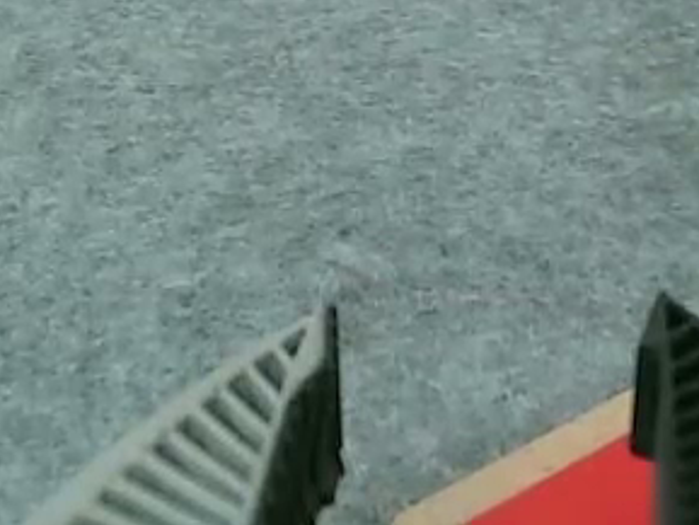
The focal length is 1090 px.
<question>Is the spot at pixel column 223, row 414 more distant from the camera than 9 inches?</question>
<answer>No.</answer>
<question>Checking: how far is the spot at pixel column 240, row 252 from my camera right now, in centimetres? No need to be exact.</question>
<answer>About 30 centimetres from the camera.</answer>
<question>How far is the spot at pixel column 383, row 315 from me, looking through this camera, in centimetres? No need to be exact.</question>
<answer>28 centimetres or so.</answer>
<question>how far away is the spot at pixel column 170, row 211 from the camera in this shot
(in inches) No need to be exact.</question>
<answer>12 inches, roughly.</answer>
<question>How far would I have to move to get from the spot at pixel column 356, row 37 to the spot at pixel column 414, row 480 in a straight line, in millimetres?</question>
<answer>approx 180 millimetres</answer>
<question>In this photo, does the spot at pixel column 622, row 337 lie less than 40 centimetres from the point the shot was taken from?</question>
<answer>Yes.</answer>
